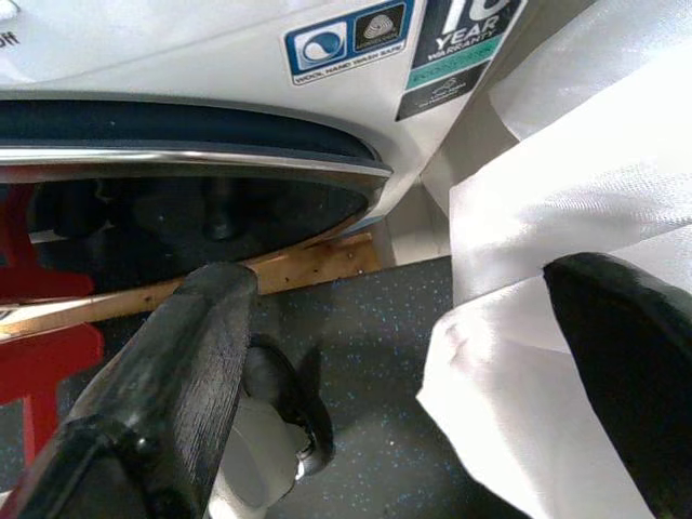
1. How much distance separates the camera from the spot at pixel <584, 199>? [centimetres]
18.1 centimetres.
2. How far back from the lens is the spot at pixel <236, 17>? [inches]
5.0 inches.
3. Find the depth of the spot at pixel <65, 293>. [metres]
0.558 metres.
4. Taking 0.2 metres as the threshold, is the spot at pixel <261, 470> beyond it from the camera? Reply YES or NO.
YES.
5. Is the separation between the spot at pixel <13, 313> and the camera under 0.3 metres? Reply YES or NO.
NO.
